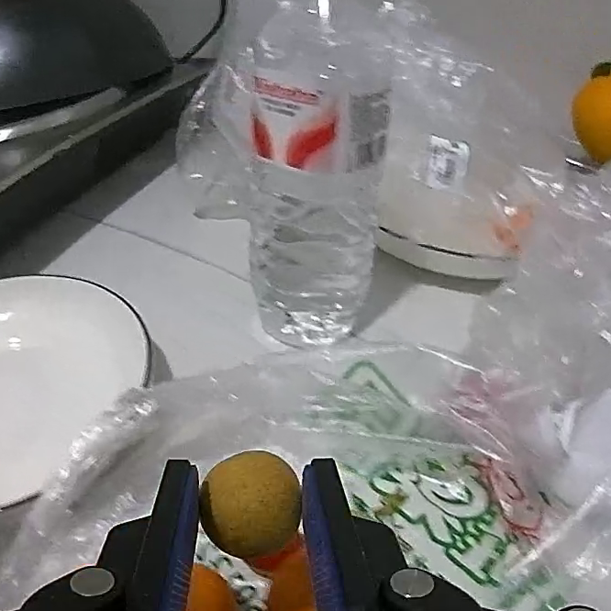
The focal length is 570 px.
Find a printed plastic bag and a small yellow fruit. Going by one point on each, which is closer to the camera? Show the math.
Printed plastic bag: pixel (440, 507), depth ≈ 23.6 cm
Small yellow fruit: pixel (249, 500), depth ≈ 11.5 cm
Depths: 11.5 < 23.6
Closer: small yellow fruit
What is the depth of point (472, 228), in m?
0.34
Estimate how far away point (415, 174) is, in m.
0.35
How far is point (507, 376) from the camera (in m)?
0.22
